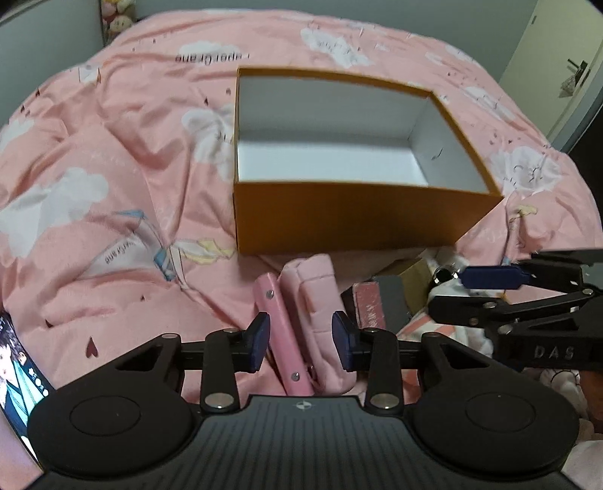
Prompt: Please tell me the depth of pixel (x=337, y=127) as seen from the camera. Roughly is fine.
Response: Around 38 centimetres.

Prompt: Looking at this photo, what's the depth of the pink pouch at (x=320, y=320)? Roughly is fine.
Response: Around 22 centimetres.

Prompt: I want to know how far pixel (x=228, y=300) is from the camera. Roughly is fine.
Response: Around 27 centimetres.

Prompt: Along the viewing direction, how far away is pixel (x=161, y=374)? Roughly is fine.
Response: Around 7 centimetres.

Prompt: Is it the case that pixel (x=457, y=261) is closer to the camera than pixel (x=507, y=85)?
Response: Yes.

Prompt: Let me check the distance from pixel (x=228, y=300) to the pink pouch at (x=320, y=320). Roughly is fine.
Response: Around 10 centimetres.

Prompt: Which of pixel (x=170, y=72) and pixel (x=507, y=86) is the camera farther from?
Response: Pixel (x=507, y=86).

